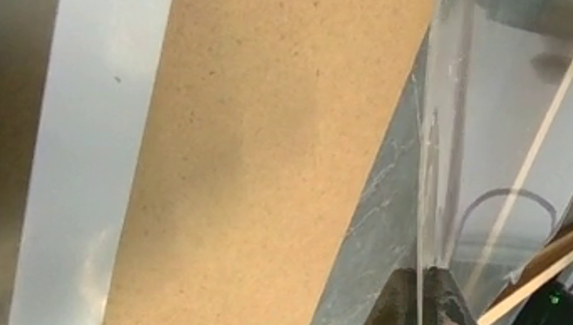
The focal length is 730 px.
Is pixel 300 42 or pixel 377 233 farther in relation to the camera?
pixel 377 233

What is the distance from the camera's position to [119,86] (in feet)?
0.374

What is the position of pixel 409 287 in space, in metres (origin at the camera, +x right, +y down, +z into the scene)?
(0.022, 0.022, 0.124)

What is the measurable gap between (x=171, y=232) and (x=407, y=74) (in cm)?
8.4

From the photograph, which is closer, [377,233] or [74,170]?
[74,170]

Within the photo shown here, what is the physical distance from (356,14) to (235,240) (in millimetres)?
55

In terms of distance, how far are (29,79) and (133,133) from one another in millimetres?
23

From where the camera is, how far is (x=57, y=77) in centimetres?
10.5

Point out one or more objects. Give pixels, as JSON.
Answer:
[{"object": "clear sheet", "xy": [563, 36]}]

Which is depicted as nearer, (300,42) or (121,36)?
(121,36)

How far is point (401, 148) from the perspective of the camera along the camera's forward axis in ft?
0.722

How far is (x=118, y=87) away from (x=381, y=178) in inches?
4.64

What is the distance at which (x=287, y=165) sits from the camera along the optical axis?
162 mm

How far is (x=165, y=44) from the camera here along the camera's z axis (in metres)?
0.117

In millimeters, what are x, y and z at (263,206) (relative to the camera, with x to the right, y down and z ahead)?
(-4, 10, 163)

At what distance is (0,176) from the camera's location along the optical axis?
10.5 centimetres

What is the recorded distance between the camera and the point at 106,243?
12.8 centimetres

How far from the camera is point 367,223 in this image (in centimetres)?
22.6
